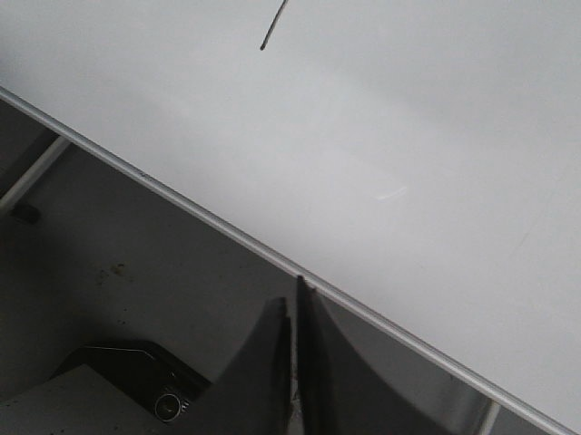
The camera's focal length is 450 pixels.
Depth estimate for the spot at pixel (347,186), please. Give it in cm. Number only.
38.8
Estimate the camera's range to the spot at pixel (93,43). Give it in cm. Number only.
46.1
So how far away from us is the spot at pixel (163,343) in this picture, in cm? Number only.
100.5
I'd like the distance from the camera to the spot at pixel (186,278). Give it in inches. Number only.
41.4
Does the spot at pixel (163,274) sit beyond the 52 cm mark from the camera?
Yes.
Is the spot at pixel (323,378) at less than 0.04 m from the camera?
No.
